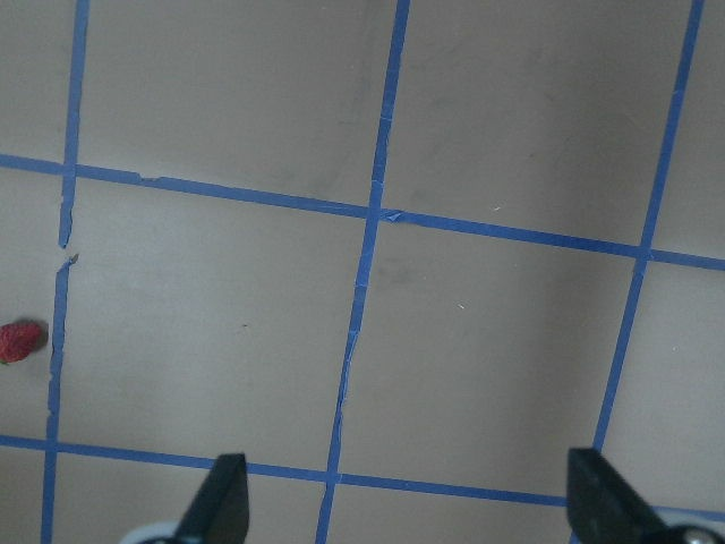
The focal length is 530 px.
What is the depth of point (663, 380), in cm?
47.6
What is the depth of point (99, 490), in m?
0.463
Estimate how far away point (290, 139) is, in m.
0.421
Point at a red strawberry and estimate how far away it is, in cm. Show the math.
Position in the image: (18, 337)
Edge pixels: (21, 323), (21, 359)
Apparent size = 359 - 323 = 36 px
Physical size: about 2.9 cm
Distance from the camera = focal length * physical size / apparent size = 530 * 2.9 / 36 = 42.7 cm
